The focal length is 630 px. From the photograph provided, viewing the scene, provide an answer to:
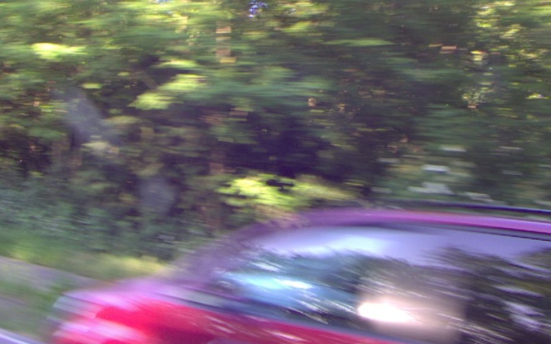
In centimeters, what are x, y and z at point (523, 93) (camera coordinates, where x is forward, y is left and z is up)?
(1067, -400, 121)

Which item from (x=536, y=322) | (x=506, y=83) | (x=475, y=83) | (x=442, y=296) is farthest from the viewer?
(x=475, y=83)

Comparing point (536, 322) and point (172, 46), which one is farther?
point (172, 46)

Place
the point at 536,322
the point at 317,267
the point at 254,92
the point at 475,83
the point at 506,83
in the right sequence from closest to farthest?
the point at 536,322
the point at 317,267
the point at 254,92
the point at 506,83
the point at 475,83

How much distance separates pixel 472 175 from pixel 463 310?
911 centimetres

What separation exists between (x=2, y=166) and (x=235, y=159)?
6835 millimetres

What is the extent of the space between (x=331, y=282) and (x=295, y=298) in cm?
119

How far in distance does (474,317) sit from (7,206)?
1289 cm

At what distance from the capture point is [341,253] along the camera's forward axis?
3921 millimetres

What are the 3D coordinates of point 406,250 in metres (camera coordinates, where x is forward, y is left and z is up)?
(2.86, -0.58, -0.34)

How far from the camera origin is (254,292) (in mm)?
3139

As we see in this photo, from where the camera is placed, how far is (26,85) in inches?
501

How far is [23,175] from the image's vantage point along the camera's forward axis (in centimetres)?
1745

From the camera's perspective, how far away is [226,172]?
517 inches

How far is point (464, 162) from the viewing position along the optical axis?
39.5 feet

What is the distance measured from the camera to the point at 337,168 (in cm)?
1319

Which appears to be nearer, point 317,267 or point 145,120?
point 317,267

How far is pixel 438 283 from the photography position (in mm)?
2611

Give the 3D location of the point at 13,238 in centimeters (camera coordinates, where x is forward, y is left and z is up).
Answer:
(1225, 523, -128)

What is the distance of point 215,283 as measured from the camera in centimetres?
300

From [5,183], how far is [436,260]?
1527 centimetres

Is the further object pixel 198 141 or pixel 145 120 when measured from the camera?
pixel 145 120

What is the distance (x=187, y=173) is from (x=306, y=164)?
8.47 feet
